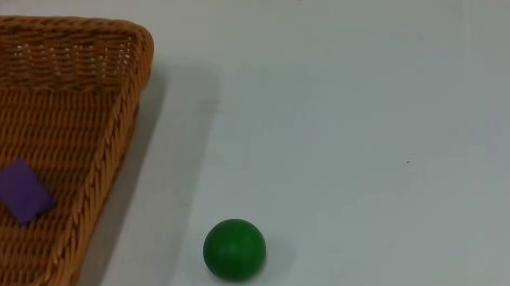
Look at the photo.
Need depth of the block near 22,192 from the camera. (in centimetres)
about 48.7 centimetres

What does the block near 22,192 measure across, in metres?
about 0.030 metres

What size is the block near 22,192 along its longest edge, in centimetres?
about 4.2 centimetres

